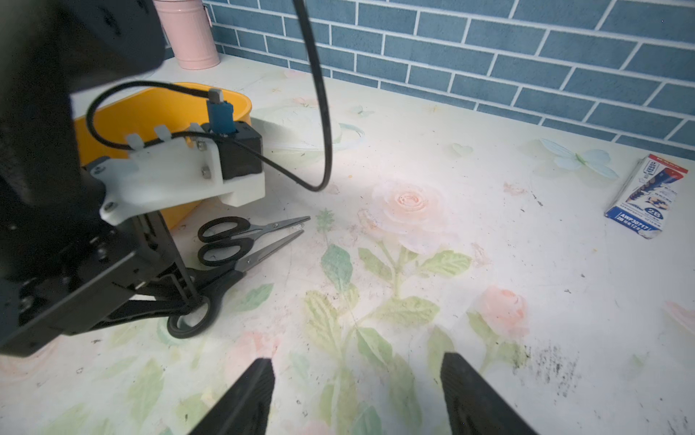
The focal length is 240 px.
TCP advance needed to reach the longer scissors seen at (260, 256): 151 mm.
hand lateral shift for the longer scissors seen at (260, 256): Left: 97 mm.
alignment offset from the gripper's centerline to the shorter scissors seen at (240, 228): Left: 126 mm / down: 37 mm.
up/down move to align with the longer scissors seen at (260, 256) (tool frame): Down: 53 mm.
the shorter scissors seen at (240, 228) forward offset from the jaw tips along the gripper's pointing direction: 180 mm.
